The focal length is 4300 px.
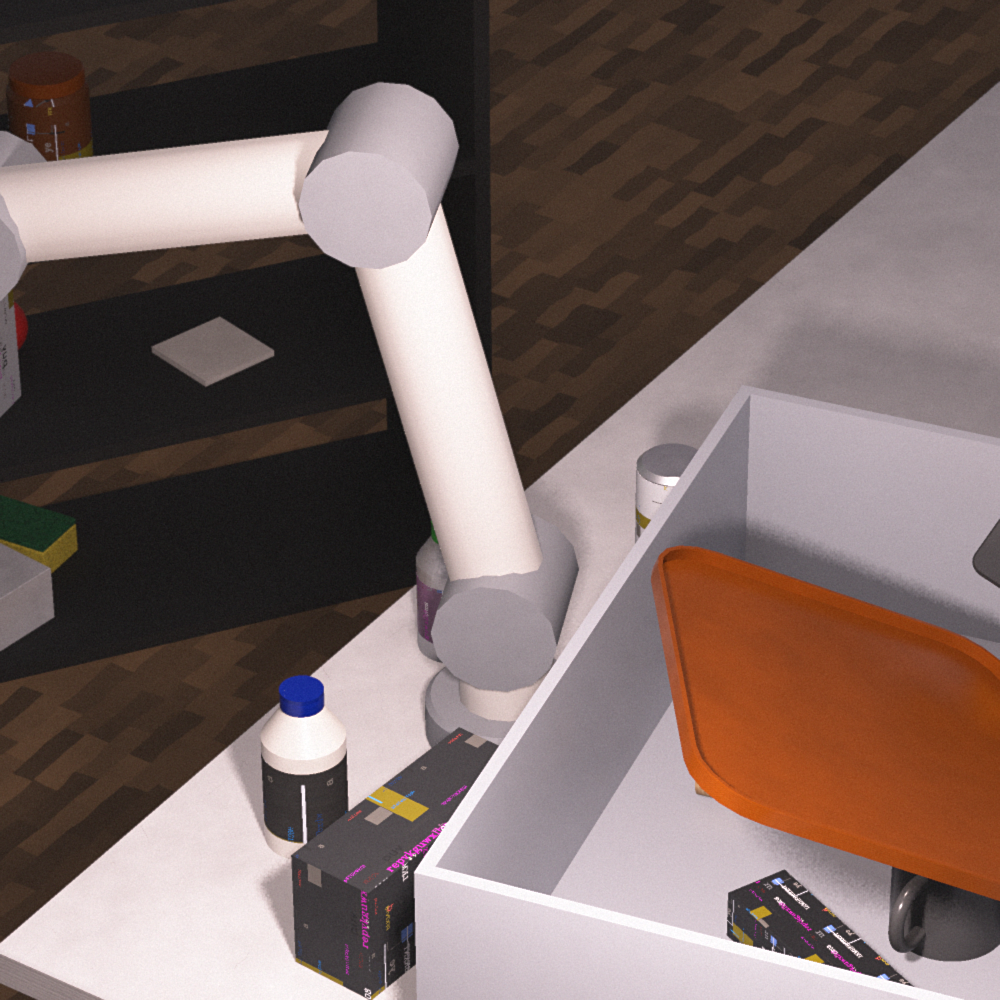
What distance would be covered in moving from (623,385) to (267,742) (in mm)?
1745

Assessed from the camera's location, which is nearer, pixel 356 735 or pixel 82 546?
pixel 356 735

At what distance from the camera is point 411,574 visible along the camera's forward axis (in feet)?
13.925

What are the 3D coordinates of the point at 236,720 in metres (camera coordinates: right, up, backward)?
(-0.249, -0.209, -4.069)

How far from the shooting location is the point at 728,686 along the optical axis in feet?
8.943

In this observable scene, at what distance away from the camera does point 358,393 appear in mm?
4105

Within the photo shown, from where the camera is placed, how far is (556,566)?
2944mm

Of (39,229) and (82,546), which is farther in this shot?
(82,546)

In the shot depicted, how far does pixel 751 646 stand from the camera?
2.788m

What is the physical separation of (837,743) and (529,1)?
2702 millimetres

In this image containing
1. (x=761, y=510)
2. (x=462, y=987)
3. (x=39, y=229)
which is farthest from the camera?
(x=761, y=510)

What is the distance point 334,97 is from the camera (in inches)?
162.13

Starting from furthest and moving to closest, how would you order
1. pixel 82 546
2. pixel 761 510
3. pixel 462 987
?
pixel 82 546 → pixel 761 510 → pixel 462 987

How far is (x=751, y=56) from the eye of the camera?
517.9cm

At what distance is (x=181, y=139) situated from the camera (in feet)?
13.289

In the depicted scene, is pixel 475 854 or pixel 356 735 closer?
pixel 475 854

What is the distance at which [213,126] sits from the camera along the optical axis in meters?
4.071

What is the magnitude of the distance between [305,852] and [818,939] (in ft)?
1.098

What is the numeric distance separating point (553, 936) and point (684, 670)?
21.4 centimetres

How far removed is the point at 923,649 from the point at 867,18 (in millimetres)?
2477

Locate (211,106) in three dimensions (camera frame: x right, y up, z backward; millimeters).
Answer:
(-275, 376, -4104)

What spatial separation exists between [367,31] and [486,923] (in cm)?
275.4

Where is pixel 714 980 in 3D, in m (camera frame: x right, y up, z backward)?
(0.128, -0.287, -2.570)
